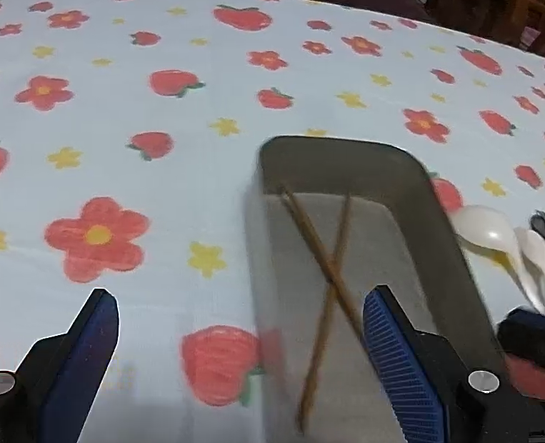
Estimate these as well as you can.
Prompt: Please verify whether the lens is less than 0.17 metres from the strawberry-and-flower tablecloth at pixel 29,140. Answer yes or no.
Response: No.

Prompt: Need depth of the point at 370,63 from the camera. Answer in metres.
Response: Around 0.505 metres.

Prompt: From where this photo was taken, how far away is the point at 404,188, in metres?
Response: The depth is 0.316 metres.

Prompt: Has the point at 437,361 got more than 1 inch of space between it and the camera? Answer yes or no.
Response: Yes.

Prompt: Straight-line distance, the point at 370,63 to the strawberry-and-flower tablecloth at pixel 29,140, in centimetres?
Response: approx 39.3 centimetres

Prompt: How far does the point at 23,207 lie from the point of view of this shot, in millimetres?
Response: 271 millimetres from the camera.

